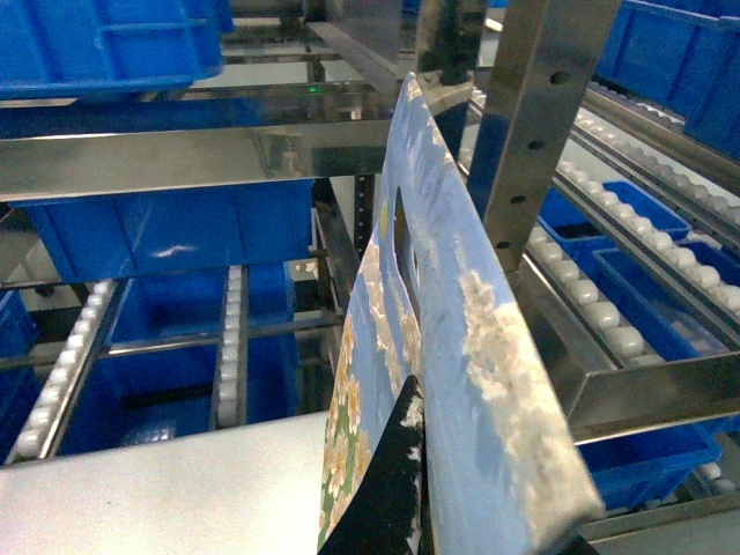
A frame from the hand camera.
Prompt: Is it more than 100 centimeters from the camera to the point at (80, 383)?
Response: No.

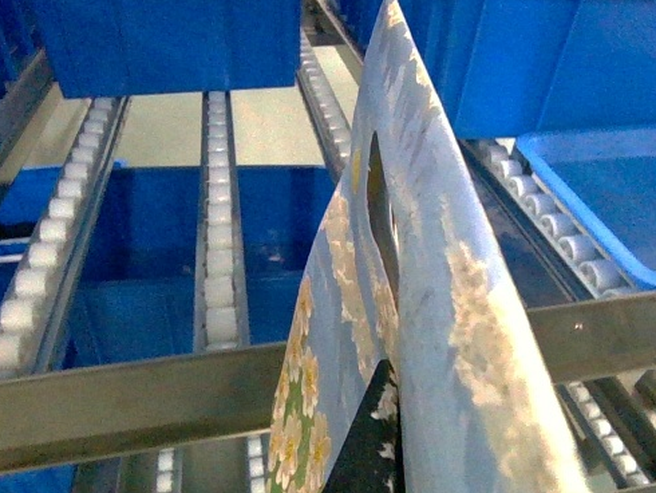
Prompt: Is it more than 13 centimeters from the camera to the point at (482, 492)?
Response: No.

